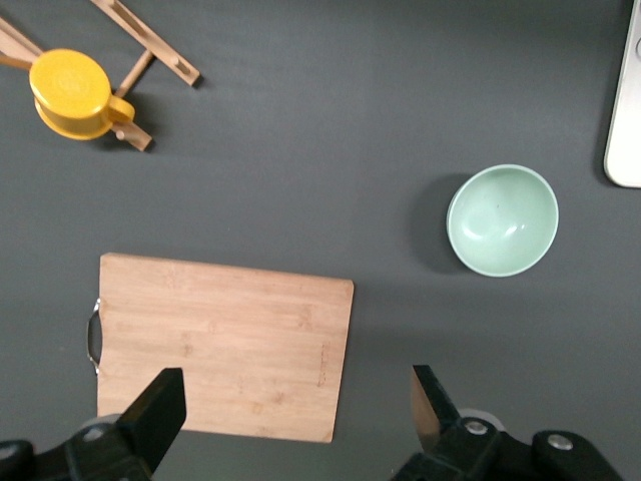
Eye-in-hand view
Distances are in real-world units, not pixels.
Pixel (x=512, y=203) lies at a distance from pixel (x=15, y=342) of about 690 mm.
By my estimate, pixel (x=483, y=234) is 513 mm from the camera.
The distance separating pixel (x=336, y=445) and pixel (x=586, y=317) is roughly 402 mm.
The segment joining pixel (x=208, y=370) and pixel (x=98, y=210) has a length of 255 mm.
The camera depth at pixel (x=586, y=317) is 543 mm.
